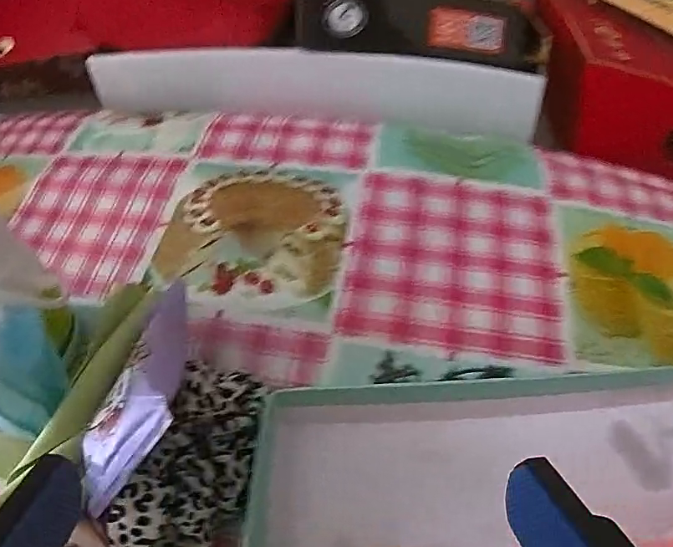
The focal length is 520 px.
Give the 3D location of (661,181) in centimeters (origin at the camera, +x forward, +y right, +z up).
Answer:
(33.7, 25.3, 7.5)

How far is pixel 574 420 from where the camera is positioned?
0.725 ft

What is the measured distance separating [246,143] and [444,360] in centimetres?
20.9

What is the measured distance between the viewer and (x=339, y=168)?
1.098 feet

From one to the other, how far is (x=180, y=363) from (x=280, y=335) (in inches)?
3.10

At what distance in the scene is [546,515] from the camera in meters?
0.084

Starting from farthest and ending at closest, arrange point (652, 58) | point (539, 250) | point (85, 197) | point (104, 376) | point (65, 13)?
1. point (65, 13)
2. point (652, 58)
3. point (85, 197)
4. point (539, 250)
5. point (104, 376)

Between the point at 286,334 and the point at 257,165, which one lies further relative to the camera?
the point at 257,165

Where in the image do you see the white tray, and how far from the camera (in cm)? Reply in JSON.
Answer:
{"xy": [530, 387], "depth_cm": 21.1}

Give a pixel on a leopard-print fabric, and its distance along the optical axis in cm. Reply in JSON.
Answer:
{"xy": [179, 488], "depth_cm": 18.1}

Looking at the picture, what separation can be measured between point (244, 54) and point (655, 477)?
0.408 meters

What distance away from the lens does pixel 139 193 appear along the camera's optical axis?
0.330 m

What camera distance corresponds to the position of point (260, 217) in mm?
313

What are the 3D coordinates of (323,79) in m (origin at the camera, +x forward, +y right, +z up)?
(0.395, -0.009, 0.157)

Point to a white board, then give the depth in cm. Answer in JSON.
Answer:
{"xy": [314, 89], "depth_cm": 40.2}

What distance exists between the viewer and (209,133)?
365mm

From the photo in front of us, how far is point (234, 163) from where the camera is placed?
342 mm

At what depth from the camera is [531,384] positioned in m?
0.209

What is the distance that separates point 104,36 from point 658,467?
0.533m

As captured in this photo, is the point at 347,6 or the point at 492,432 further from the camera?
the point at 347,6
